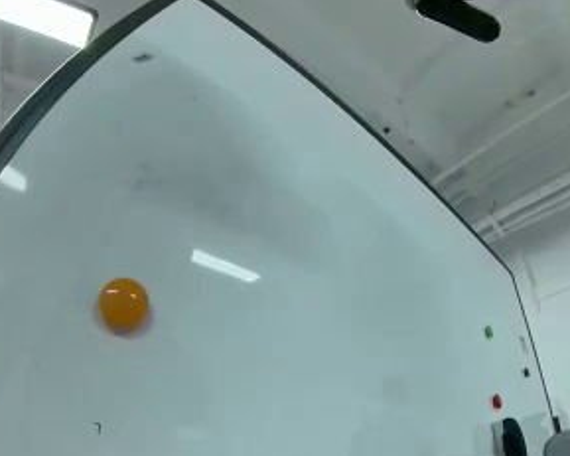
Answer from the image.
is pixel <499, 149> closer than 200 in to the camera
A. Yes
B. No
A. Yes
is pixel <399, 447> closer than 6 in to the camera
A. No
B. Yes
A. No
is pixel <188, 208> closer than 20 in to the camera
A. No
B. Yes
B. Yes
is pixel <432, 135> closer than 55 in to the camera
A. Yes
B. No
B. No
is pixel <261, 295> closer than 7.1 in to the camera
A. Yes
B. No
B. No
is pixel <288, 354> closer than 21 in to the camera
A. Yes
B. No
A. Yes
